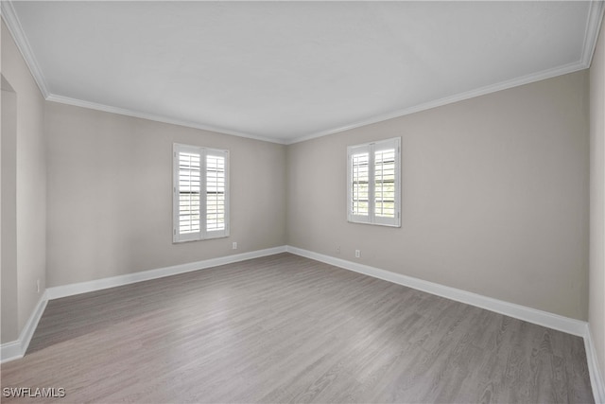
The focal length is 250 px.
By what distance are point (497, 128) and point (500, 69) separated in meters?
0.66

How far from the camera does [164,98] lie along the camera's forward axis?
11.0 feet

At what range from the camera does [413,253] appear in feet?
12.2

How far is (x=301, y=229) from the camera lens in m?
5.61

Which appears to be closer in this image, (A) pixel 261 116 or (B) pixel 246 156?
(A) pixel 261 116

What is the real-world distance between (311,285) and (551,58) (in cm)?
368

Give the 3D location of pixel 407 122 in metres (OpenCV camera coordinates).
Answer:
(1.57, -1.18, 3.77)

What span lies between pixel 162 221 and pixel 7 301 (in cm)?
217

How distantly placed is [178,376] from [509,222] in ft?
11.7

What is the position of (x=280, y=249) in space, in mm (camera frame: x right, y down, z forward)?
(-513, 1091, 5844)

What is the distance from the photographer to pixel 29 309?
8.11ft

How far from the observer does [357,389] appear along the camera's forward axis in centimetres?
177

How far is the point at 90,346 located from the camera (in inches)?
89.0

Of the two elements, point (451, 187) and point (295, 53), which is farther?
point (451, 187)

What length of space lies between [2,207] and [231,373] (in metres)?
2.27

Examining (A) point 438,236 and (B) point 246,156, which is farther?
(B) point 246,156

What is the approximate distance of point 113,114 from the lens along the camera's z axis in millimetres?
3703

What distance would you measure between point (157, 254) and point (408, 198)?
160 inches

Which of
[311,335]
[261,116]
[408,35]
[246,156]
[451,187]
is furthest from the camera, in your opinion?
[246,156]

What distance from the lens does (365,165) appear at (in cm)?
432

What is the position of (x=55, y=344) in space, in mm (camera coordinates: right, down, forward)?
(-2230, 1288, 2283)

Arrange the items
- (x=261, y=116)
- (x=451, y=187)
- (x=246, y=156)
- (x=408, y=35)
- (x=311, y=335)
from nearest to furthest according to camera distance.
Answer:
(x=408, y=35), (x=311, y=335), (x=451, y=187), (x=261, y=116), (x=246, y=156)

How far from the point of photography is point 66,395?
172 cm
